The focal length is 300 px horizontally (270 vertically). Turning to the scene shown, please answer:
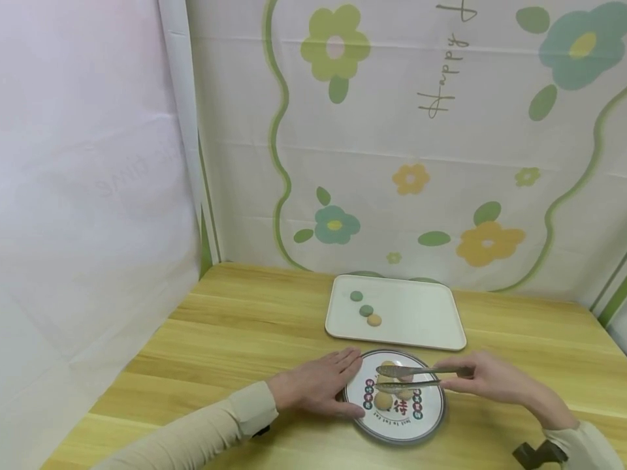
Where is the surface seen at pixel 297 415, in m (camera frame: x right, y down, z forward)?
(-0.025, 0.323, 0.491)

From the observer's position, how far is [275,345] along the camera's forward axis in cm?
63.7

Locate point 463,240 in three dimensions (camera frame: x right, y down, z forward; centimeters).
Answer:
(37.0, 1.6, 72.1)

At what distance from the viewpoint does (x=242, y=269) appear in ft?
2.898

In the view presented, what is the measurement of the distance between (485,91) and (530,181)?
0.763ft

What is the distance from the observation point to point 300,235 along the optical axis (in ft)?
2.655

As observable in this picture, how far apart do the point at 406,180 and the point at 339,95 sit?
0.244 m

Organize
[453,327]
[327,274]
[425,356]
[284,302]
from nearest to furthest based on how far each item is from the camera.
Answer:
[425,356], [453,327], [284,302], [327,274]

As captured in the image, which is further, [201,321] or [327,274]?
[327,274]

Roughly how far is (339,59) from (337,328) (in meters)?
0.605

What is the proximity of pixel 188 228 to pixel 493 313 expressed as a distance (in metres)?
0.812

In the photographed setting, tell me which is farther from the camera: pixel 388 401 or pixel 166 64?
pixel 166 64

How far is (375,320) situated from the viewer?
684mm

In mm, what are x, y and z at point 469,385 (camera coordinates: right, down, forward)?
(228, 244, 426)

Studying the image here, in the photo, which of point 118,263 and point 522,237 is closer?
point 118,263

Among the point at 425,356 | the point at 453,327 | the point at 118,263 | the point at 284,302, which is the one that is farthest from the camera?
the point at 284,302

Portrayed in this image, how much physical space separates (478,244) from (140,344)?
78.5cm

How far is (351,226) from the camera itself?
2.515 feet

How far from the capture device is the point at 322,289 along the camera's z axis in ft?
2.599

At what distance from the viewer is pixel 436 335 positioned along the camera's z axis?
0.646 m

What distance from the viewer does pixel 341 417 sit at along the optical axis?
19.31 inches

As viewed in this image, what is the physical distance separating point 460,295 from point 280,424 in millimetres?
564

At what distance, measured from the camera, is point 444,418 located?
1.632 feet
